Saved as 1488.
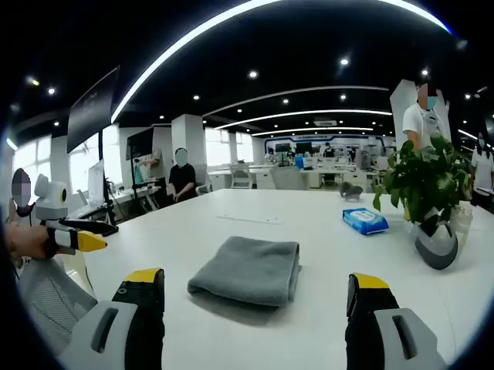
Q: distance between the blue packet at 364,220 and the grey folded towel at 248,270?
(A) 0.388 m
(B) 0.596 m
A

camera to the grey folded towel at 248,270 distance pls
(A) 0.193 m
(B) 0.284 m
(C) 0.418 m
B

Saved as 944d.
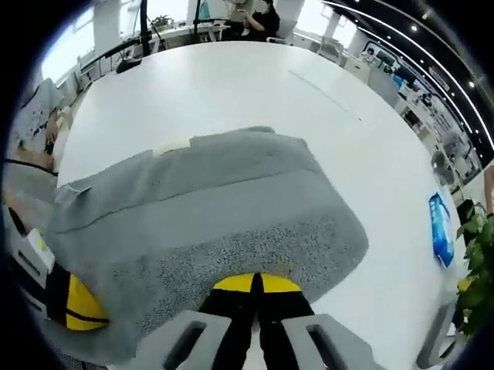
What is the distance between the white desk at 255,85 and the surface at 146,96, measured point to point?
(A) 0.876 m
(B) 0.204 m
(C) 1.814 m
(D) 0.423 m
B

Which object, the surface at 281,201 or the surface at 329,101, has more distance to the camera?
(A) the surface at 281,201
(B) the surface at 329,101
B

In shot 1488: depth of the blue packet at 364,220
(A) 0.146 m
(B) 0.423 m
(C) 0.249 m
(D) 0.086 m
B

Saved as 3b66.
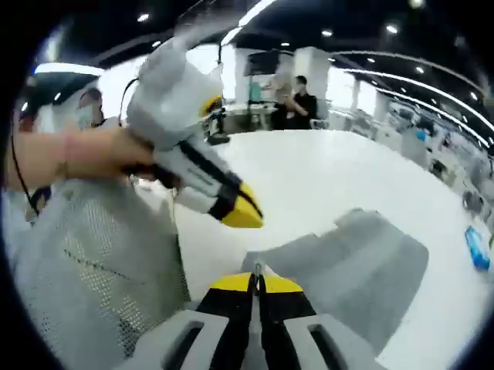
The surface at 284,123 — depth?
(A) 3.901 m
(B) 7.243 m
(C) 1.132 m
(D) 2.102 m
D

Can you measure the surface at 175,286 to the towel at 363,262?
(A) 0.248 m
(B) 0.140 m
A

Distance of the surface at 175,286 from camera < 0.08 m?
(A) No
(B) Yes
A

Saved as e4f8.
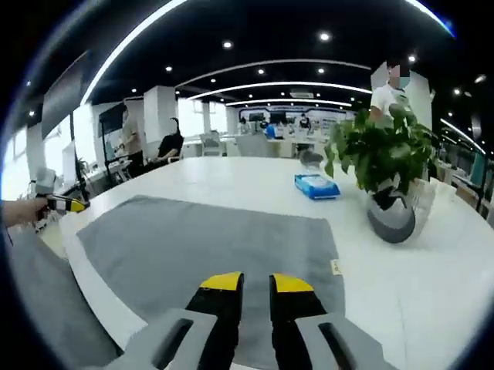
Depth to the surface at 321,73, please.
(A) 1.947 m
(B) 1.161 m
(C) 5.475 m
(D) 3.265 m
D

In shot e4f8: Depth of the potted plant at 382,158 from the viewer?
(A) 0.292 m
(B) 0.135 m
A

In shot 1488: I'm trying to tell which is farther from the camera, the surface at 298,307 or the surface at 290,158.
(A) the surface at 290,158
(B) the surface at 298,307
A

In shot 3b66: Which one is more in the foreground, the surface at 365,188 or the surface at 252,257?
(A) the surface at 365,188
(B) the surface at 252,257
B

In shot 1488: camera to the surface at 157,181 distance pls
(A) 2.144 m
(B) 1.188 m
A

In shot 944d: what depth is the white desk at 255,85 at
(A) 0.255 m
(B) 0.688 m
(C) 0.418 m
A

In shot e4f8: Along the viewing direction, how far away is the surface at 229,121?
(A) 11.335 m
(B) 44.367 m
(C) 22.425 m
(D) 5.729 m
D

